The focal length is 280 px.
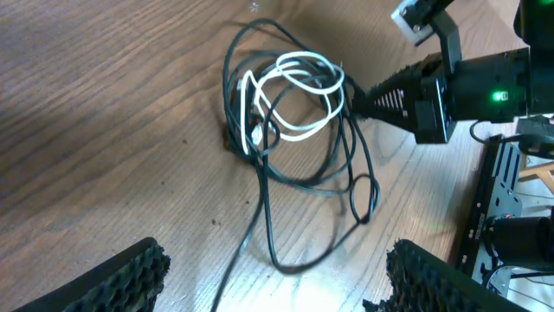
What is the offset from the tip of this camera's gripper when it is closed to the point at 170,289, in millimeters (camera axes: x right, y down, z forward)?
(-90, 78, 140)

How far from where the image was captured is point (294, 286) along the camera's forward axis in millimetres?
282

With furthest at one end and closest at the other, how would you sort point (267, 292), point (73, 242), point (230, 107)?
point (230, 107), point (267, 292), point (73, 242)

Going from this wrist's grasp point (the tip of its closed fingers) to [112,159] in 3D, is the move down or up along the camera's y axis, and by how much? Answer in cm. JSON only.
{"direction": "up", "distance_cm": 3.2}

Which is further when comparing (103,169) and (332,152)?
(332,152)

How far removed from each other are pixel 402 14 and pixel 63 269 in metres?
0.35

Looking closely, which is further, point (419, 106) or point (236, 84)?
point (236, 84)

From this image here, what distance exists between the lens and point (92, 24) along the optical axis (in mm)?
263

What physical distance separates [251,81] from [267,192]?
0.12m

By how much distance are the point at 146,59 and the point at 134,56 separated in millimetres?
11

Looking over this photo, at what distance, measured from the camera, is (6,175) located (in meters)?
0.21

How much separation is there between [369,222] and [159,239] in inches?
9.28

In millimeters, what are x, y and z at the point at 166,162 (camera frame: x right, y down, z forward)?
(-104, 5, 260)

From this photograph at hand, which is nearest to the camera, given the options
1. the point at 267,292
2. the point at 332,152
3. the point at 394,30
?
the point at 267,292

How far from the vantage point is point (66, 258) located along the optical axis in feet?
0.69

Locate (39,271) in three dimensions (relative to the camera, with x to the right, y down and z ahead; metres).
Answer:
(-0.175, 0.084, 0.203)

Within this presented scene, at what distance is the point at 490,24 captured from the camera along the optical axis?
0.64m

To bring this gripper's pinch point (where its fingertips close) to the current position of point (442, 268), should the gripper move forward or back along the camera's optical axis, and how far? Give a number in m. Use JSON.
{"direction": "back", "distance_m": 0.023}

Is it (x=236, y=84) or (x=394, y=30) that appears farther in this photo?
(x=394, y=30)

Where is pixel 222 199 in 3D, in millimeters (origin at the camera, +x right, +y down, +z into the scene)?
(-55, 42, 273)

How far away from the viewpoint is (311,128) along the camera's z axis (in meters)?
0.34

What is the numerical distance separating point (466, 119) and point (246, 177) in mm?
213

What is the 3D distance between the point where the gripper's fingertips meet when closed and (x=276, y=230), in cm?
19.8

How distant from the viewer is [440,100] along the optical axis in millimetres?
236

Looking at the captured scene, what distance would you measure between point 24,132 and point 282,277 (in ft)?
0.84

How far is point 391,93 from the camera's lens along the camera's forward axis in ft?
0.90

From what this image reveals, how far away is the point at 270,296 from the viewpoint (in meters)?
0.27
